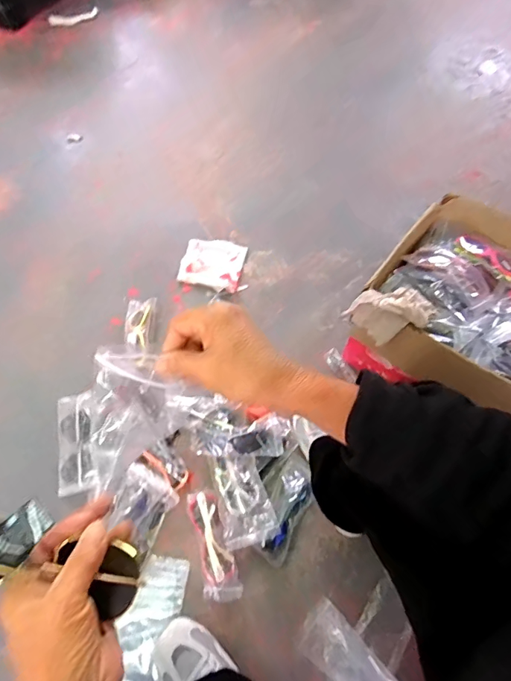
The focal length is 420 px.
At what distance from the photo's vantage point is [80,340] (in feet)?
3.15

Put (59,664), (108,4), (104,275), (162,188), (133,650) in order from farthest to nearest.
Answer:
(108,4) > (162,188) > (104,275) > (133,650) > (59,664)

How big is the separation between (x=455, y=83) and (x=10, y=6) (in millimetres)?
1598

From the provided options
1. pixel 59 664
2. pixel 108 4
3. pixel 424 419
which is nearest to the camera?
pixel 59 664

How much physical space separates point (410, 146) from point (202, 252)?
2.974ft

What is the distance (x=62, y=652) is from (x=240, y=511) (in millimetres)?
514

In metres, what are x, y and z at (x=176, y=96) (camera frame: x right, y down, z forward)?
(-0.262, -0.813, 1.411)

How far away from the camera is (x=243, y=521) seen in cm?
72.5

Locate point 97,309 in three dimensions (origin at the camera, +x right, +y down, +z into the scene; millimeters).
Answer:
(-373, -73, 997)

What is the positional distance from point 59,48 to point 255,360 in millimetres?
1660

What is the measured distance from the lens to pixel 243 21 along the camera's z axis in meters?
1.60

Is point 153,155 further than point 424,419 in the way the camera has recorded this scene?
Yes

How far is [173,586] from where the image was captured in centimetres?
70.9

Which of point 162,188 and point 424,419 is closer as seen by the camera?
point 424,419

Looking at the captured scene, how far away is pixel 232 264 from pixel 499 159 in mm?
989

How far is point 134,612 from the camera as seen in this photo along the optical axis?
2.254ft

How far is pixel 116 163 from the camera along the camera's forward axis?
1221 mm

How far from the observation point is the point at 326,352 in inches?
37.06

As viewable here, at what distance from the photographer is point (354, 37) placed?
1.49 metres

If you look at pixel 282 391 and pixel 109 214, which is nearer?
pixel 282 391

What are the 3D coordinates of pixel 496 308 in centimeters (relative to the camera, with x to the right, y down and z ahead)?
(44.2, -5.9, 77.7)

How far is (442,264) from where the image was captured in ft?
2.45

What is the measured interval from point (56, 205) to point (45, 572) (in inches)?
43.07
